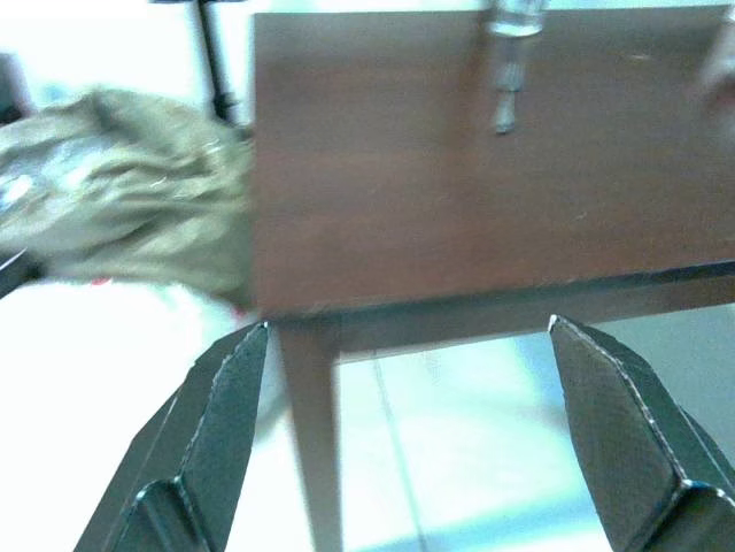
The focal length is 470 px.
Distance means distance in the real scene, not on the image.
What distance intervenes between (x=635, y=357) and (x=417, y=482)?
809 millimetres

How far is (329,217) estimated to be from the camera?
0.310 meters

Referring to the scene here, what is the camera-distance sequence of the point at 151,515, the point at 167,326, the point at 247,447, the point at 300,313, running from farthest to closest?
the point at 167,326 > the point at 300,313 > the point at 247,447 > the point at 151,515

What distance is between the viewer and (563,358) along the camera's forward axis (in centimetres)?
10.3

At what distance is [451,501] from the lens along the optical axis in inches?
31.03

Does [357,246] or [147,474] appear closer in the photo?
[147,474]

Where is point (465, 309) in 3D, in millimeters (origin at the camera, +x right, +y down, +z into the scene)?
(56, 21, 269)

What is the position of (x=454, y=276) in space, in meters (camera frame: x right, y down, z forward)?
(0.050, 0.001, 0.271)

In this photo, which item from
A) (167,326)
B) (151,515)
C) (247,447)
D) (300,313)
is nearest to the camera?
(151,515)

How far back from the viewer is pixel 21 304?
0.825 m

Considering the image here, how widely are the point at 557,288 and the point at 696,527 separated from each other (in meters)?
0.217

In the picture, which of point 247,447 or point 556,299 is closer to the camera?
point 247,447

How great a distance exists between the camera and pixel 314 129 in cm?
40.0

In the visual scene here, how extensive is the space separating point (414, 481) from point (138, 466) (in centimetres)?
82.9

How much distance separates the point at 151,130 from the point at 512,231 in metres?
0.901

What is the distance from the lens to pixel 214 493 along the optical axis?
0.074 meters

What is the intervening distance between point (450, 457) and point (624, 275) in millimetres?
663

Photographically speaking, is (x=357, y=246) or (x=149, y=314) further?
(x=149, y=314)

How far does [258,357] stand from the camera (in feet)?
0.333

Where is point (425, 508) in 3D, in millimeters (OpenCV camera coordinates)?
(96, 401, 781)

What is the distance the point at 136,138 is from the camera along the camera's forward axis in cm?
93.7

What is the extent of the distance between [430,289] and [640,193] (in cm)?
19.0

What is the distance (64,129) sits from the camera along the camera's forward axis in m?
0.920
